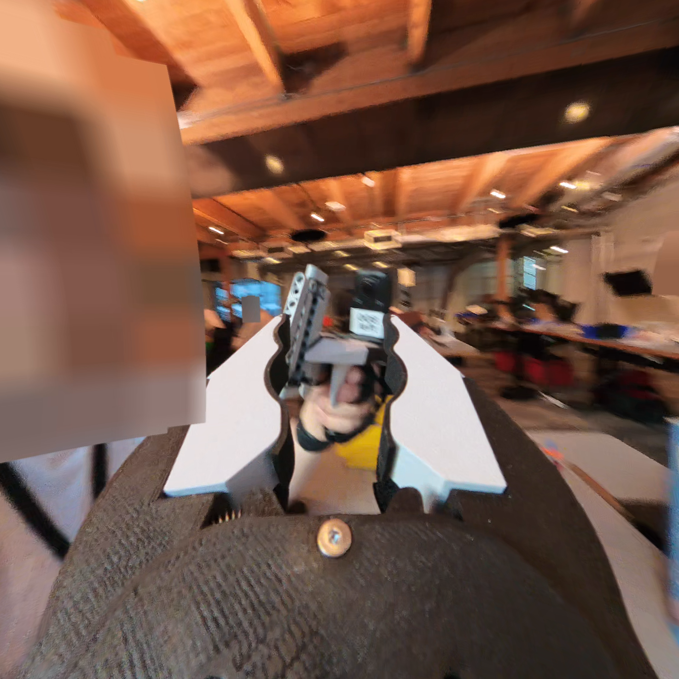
Prompt: What is the depth value of the spot at pixel (280, 423) (m)? Use a full sentence.
Response: The spot at pixel (280, 423) is at a depth of 0.077 m.

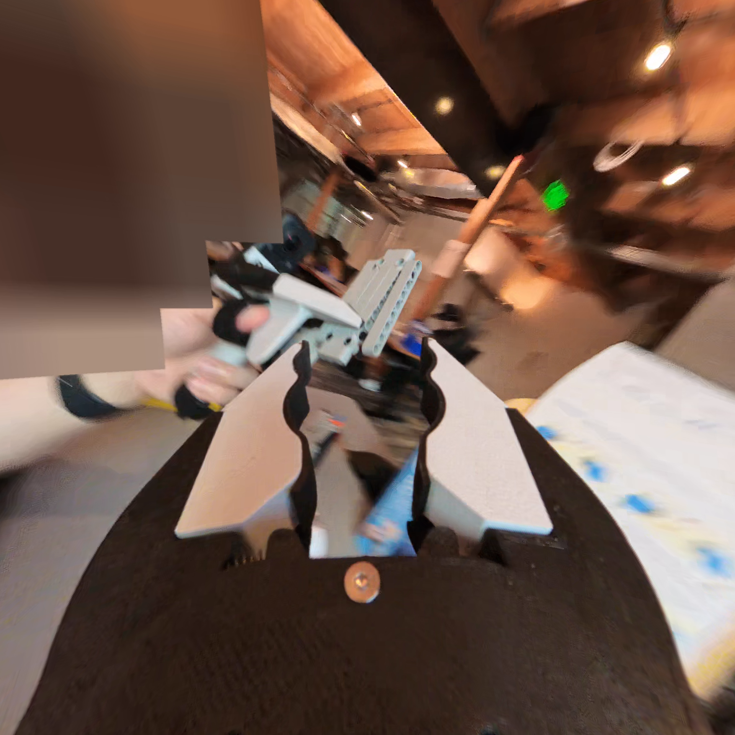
Prompt: What is the depth value of the spot at pixel (717, 139) (m)? Use a full sentence.
Response: The spot at pixel (717, 139) is at a depth of 2.230 m.

